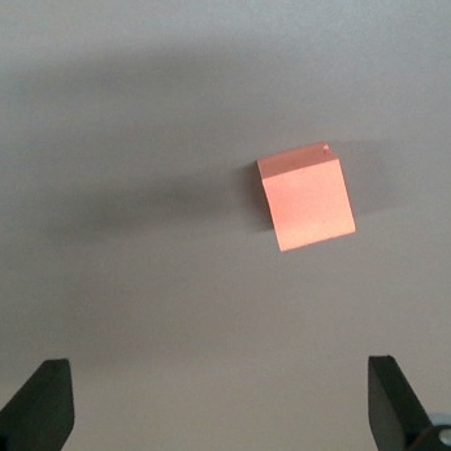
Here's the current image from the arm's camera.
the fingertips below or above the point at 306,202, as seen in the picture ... below
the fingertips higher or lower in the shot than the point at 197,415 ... higher
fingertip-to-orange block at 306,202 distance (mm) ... 217
